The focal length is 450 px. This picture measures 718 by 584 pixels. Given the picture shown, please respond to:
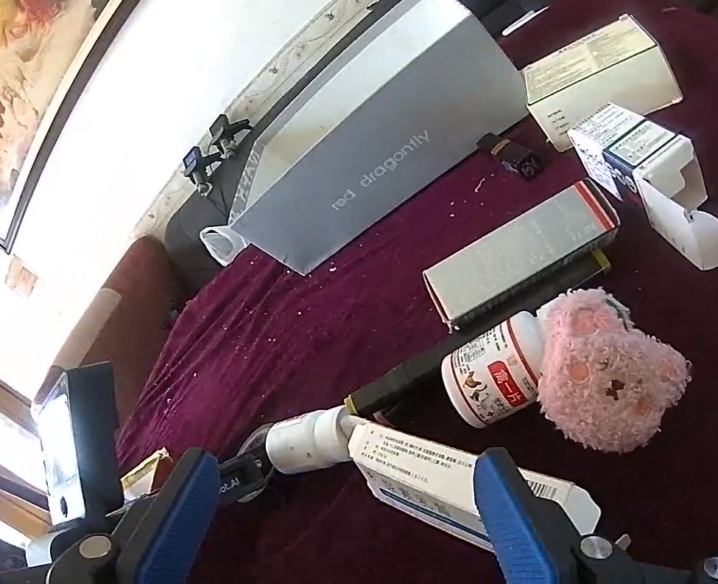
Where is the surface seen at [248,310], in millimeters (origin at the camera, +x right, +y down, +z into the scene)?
(-130, 20, 526)

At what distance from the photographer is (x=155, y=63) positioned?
57.58 inches

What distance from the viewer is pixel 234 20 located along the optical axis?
137.8 cm

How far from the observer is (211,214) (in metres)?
1.598

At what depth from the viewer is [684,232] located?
5.92 inches

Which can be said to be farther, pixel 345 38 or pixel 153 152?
pixel 153 152

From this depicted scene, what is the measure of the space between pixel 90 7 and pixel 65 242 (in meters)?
1.195

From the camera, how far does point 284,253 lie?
17.31 inches

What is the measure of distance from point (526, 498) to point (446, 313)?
12.1cm

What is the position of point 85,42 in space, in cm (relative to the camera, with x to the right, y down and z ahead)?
(-103.9, -101.2, 134.6)

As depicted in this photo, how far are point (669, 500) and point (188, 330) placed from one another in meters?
0.720

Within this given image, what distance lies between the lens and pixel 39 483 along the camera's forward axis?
234.5 cm

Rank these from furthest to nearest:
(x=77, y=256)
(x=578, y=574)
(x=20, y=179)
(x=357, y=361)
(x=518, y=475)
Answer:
(x=77, y=256)
(x=20, y=179)
(x=357, y=361)
(x=518, y=475)
(x=578, y=574)

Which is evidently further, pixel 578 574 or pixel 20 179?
pixel 20 179

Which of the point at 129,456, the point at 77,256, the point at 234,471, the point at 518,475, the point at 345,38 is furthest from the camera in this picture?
the point at 77,256

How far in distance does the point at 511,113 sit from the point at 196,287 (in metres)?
1.602

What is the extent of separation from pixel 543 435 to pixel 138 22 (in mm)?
1838

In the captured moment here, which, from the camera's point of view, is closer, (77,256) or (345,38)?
(345,38)

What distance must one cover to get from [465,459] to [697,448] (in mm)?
85

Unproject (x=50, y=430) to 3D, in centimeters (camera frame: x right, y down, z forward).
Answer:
(-17.3, 7.3, 20.4)

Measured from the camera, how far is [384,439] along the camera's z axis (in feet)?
0.616

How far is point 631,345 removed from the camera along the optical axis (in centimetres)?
12.8

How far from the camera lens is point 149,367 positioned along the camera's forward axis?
1558 millimetres
